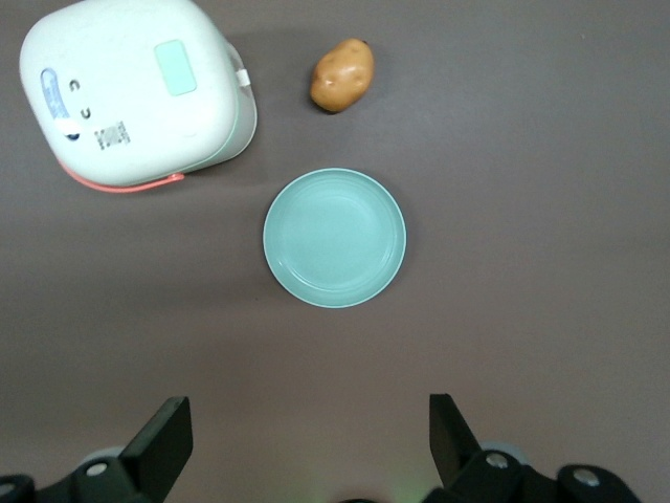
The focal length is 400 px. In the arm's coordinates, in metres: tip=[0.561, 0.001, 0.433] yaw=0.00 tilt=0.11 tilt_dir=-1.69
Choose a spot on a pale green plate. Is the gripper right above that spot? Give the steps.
Pale green plate: pixel (333, 233)
Spot straight below the gripper: (337, 217)
Offset right in the image ≈ -0.007 m
Offset up in the image ≈ -0.022 m
Image right, in the arm's axes = (cos(yaw), sin(yaw)) = (cos(0.00), sin(0.00)) = (1.000, 0.000)
Image up, in the arm's axes = (-sin(yaw), cos(yaw)) = (0.000, 1.000)
Move = offset right * image right + offset up * image up = -0.007 * (1.000, 0.000) + (-0.022) * (0.000, 1.000) = (-0.007, -0.022) m
Target = tip + move = (0.561, 0.001) + (-0.007, -0.022) = (0.554, -0.021) m
Length of the move = sqrt((-0.007)^2 + (-0.022)^2) = 0.023 m
Lined up (within 0.02 m)? 0.023 >= 0.02, so no
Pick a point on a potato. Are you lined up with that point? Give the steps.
Potato: pixel (342, 73)
Spot straight below the gripper: (337, 217)
Offset right in the image ≈ 0.012 m
Offset up in the image ≈ 0.182 m
Image right, in the arm's axes = (cos(yaw), sin(yaw)) = (cos(0.00), sin(0.00)) = (1.000, 0.000)
Image up, in the arm's axes = (-sin(yaw), cos(yaw)) = (0.000, 1.000)
Move = offset right * image right + offset up * image up = 0.012 * (1.000, 0.000) + 0.182 * (0.000, 1.000) = (0.012, 0.182) m
Target = tip + move = (0.561, 0.001) + (0.012, 0.182) = (0.573, 0.183) m
Length of the move = sqrt(0.012^2 + 0.182^2) = 0.182 m
Lined up (within 0.02 m)? 0.182 >= 0.02, so no
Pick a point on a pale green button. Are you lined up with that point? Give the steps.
Pale green button: pixel (171, 52)
Spot straight below the gripper: (337, 217)
Offset right in the image ≈ -0.140 m
Offset up in the image ≈ 0.181 m
Image right, in the arm's axes = (cos(yaw), sin(yaw)) = (cos(0.00), sin(0.00)) = (1.000, 0.000)
Image up, in the arm's axes = (-sin(yaw), cos(yaw)) = (0.000, 1.000)
Move = offset right * image right + offset up * image up = -0.140 * (1.000, 0.000) + 0.181 * (0.000, 1.000) = (-0.140, 0.181) m
Target = tip + move = (0.561, 0.001) + (-0.140, 0.181) = (0.421, 0.182) m
Length of the move = sqrt((-0.140)^2 + 0.181^2) = 0.229 m
Lined up (within 0.02 m)? 0.229 >= 0.02, so no
